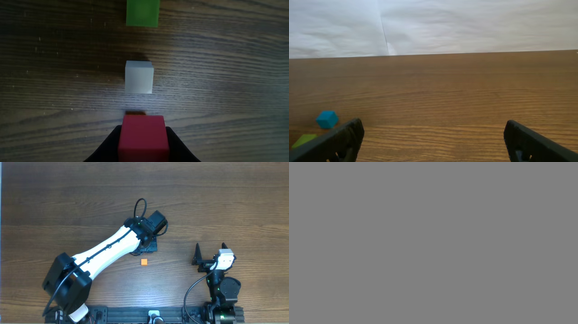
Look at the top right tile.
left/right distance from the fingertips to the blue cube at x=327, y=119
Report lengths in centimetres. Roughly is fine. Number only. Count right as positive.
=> -23
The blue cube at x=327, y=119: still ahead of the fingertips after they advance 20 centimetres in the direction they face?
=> nope
